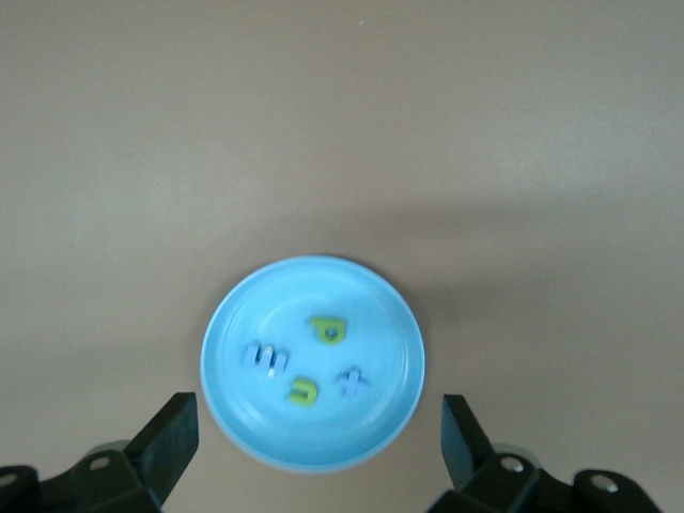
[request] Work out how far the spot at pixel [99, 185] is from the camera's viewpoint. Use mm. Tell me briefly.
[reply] It's 367 mm away.
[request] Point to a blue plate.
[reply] [241, 410]
